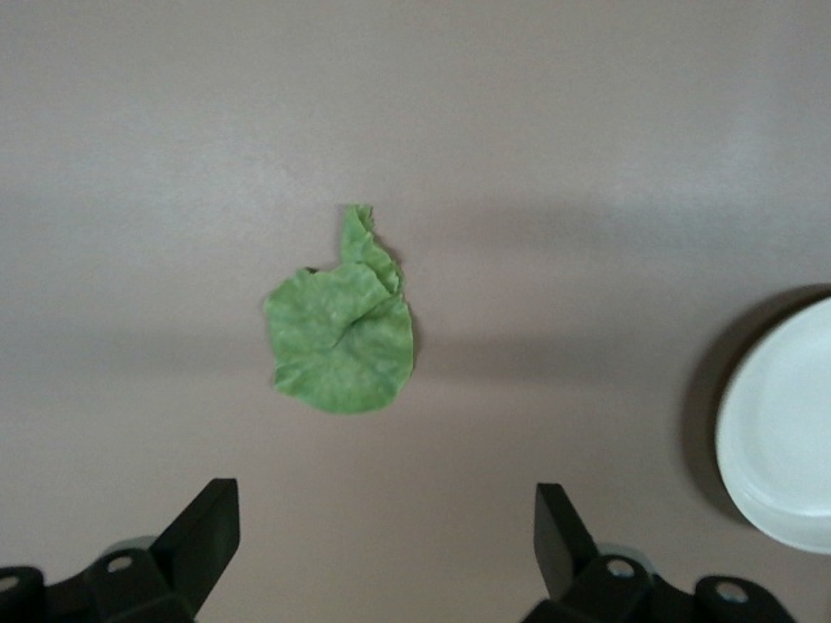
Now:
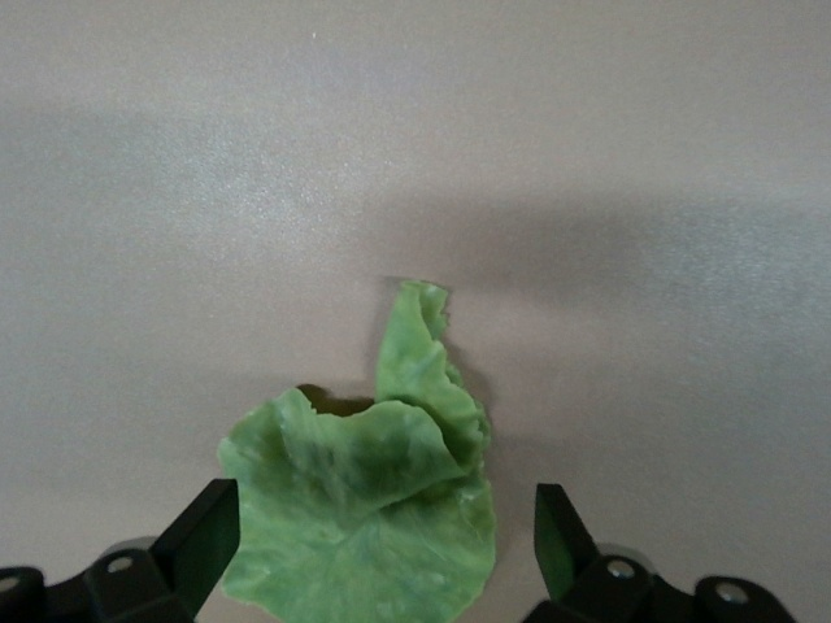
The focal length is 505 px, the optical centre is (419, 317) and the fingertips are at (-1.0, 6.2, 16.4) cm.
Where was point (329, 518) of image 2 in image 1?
[326, 333]
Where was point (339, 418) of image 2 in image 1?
[324, 274]
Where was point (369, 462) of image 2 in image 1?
[342, 298]
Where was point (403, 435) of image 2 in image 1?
[358, 279]
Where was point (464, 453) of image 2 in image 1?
[390, 288]
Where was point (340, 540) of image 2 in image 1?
[334, 344]
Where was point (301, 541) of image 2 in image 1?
[313, 350]
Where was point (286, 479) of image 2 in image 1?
[301, 316]
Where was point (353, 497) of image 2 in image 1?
[337, 319]
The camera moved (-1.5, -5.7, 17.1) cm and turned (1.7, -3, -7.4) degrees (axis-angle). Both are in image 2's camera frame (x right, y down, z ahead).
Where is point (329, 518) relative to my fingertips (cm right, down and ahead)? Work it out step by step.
Match in image 1: (326, 333)
Lens distortion: small
Without the rotation = (326, 333) rotated by (-1.7, 3, 7.4) degrees = (351, 337)
Disparity in y = 337 - 518 = -181 px
Pixels from centre = 337 - 317 = 20 px
Depth = (focal length × move down - pixels from centre × move ahead) / disparity = (505 × (-5.7) - 20 × 17.1) / (-181) = (-2878.5 - 342) / (-181) = -3220.5 / (-181) = 17.8 cm
Right of the camera = (x - centre x) × depth / focal length = (329 - 419) × 17.8 / 505 = -3.2 cm
Down from the camera = (y - centre y) × depth / focal length = (518 - 317) × 17.8 / 505 = 7.1 cm
From the fingertips = (right, down, depth) - fingertips = (-3.2, 7.1, 17.8) - (-1.0, 6.2, 16.4) = (-2.2, 0.9, 1.4) cm
Between the fingers? maybe
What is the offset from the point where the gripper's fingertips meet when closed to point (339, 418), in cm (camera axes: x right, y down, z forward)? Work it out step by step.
Match in image 1: (324, 274)
Lens distortion: small
Without the rotation = (324, 274) rotated by (-1.7, 3, 7.4) degrees = (357, 279)
Disparity in y = 279 - 418 = -139 px
Pixels from centre = 279 - 317 = -38 px
Depth = (focal length × move down - pixels from centre × move ahead) / disparity = (505 × (-5.7) - (-38) × 17.1) / (-139) = (-2878.5 - (-649.8)) / (-139) = -2228.7 / (-139) = 16.0 cm
Right of the camera = (x - centre x) × depth / focal length = (339 - 419) × 16.0 / 505 = -2.5 cm
Down from the camera = (y - centre y) × depth / focal length = (418 - 317) × 16.0 / 505 = 3.2 cm
From the fingertips = (right, down, depth) - fingertips = (-2.5, 3.2, 16.0) - (-1.0, 6.2, 16.4) = (-1.5, -3.0, -0.4) cm
Between the fingers? no
